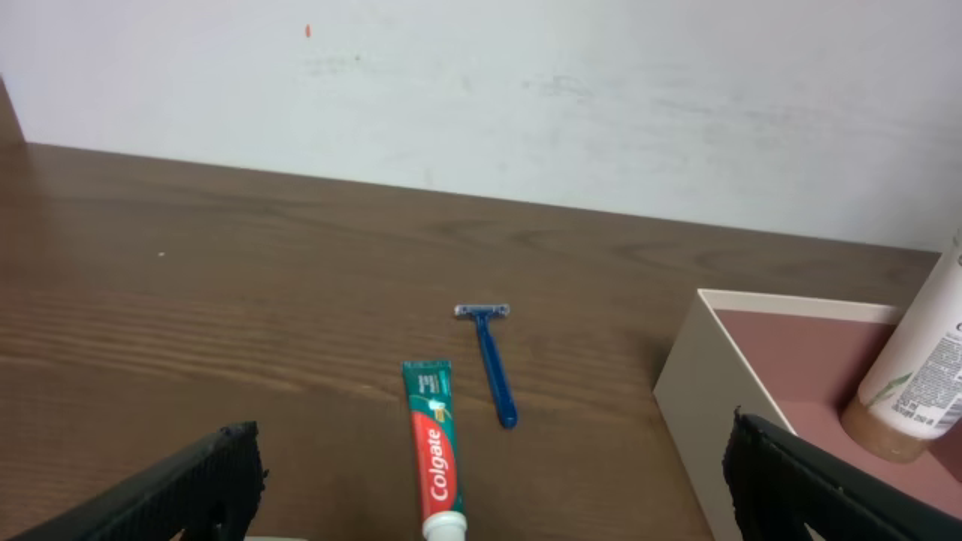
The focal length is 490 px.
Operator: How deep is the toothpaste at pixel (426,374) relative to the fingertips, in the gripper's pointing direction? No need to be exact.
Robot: 19 cm.
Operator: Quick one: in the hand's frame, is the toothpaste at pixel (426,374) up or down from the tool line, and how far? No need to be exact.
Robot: Down 13 cm.
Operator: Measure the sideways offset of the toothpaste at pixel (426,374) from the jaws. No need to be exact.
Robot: Left 4 cm.
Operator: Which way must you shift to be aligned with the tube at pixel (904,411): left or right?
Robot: Right.
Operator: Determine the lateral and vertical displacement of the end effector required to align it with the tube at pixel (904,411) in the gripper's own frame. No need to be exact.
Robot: Right 26 cm and down 14 cm.
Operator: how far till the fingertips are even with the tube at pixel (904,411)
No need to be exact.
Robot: 16 cm.
